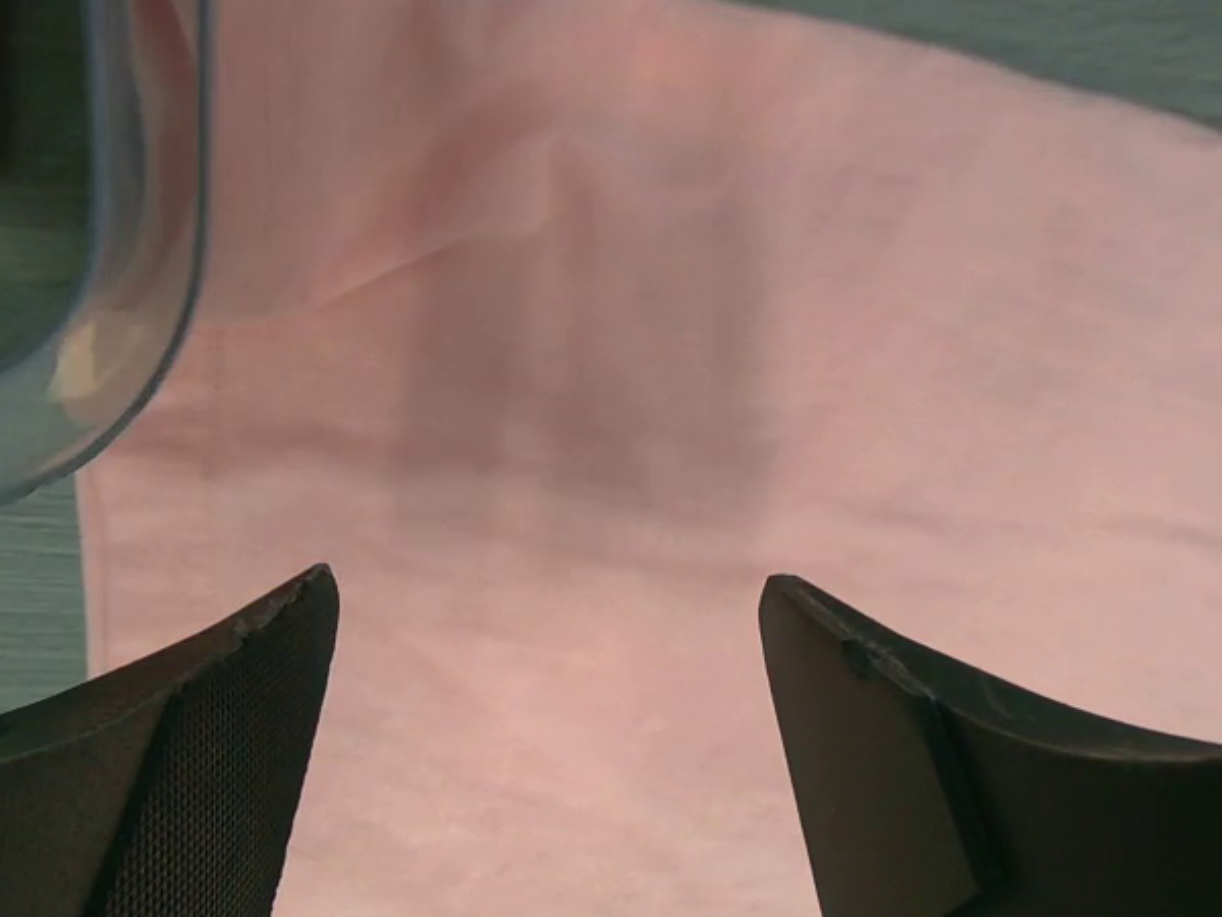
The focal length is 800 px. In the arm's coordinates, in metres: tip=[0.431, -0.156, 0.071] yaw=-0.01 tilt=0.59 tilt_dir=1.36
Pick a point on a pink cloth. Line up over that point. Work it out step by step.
Pink cloth: at (592, 407)
Where the gripper would land: (528, 501)
Error right in the picture: about 0.017 m
Error up in the picture: about 0.023 m
Picture right, in the arm's axes = (cos(yaw), sin(yaw)) = (cos(-0.01), sin(-0.01)) = (1.000, -0.010)
Picture up, in the arm's axes = (-sin(yaw), cos(yaw)) = (0.010, 1.000)
Move = error right * picture right + error up * picture up = 0.017 * (1.000, -0.010) + 0.023 * (0.010, 1.000) = (0.017, 0.023) m
Goal = tip + move = (0.431, -0.156) + (0.017, 0.023) = (0.448, -0.133) m
Length of the move = sqrt(0.017^2 + 0.023^2) = 0.029 m
Already lined up (within 0.02 m)? 0.029 >= 0.02, so no
